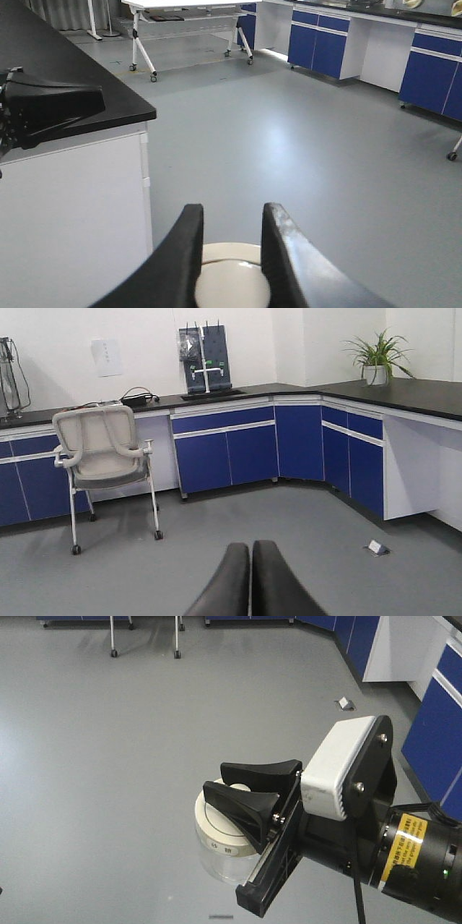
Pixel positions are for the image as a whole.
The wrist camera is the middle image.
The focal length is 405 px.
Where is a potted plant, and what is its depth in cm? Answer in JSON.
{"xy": [375, 358], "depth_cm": 271.1}
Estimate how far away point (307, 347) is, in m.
3.004
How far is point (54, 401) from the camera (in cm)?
328.7
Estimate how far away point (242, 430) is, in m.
3.028
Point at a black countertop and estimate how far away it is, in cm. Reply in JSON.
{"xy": [439, 395], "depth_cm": 204.5}
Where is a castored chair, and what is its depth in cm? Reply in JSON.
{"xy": [103, 448], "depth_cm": 230.8}
